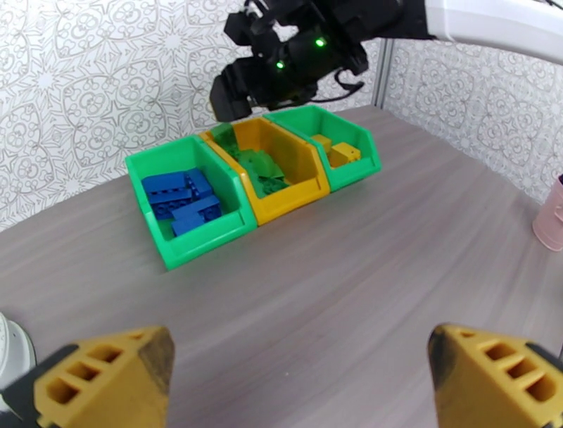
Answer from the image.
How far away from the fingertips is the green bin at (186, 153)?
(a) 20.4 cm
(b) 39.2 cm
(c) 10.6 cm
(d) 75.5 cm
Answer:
(b)
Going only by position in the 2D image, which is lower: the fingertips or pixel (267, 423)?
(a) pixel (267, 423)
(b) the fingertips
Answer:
(a)
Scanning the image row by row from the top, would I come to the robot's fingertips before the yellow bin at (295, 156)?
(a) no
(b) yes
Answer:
(a)
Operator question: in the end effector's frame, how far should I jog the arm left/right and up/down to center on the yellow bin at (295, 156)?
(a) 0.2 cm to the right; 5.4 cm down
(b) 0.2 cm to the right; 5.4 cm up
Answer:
(a)
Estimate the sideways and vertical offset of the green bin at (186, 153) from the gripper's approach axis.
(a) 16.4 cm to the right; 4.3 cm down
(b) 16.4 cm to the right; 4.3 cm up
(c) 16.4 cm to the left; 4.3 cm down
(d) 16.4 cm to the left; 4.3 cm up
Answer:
(c)
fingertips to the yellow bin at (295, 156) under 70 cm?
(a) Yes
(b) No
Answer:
(a)
